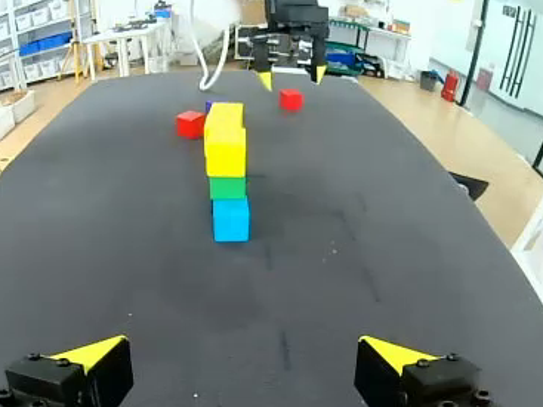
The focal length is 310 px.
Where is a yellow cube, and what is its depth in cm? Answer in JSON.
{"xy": [227, 142], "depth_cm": 22.9}
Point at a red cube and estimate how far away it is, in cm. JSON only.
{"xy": [191, 123], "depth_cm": 41.0}
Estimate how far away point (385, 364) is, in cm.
8.3
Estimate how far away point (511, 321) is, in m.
0.21
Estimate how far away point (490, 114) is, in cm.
302.8
